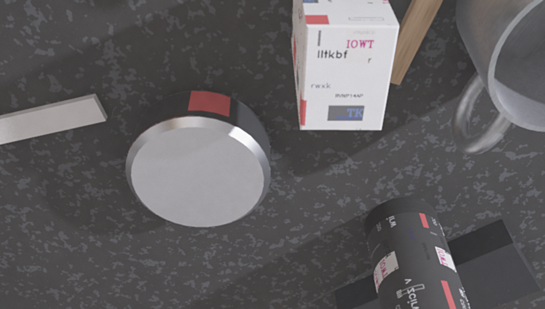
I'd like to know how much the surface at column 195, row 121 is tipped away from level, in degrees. 45 degrees
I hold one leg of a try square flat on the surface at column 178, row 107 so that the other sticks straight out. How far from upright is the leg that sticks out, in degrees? 90 degrees
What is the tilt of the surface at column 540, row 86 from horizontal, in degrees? 87 degrees
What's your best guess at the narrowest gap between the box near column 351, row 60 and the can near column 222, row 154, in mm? 47 mm
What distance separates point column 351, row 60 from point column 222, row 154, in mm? 116 mm
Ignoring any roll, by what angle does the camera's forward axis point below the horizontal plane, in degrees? 52 degrees
